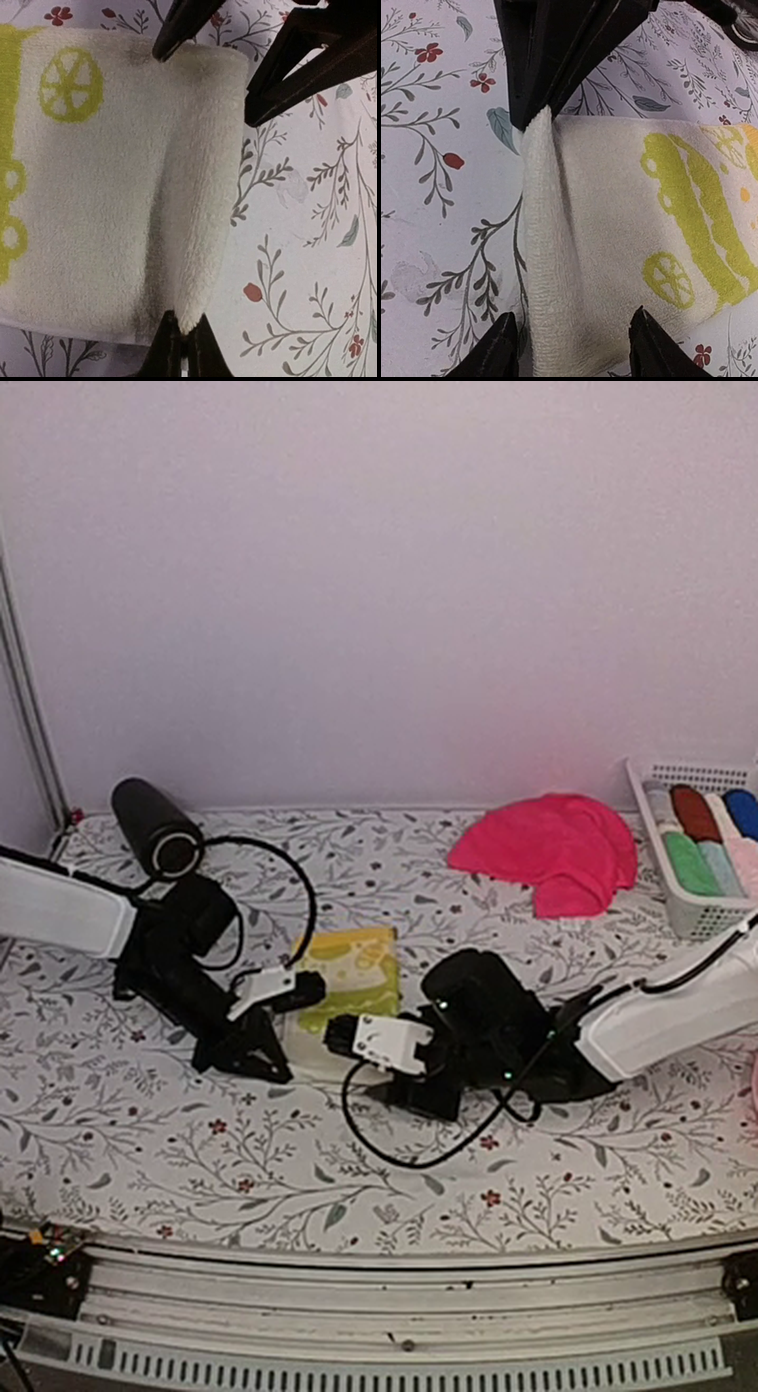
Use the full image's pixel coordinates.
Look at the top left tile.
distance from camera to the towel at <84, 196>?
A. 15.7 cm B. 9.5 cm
B
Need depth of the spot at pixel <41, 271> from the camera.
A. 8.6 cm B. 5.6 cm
A
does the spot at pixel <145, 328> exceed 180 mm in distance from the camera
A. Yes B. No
B
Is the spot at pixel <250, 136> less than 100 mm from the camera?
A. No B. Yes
A
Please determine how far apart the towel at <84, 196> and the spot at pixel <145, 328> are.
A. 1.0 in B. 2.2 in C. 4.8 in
B
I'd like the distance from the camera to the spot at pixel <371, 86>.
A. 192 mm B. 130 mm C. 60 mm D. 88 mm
A
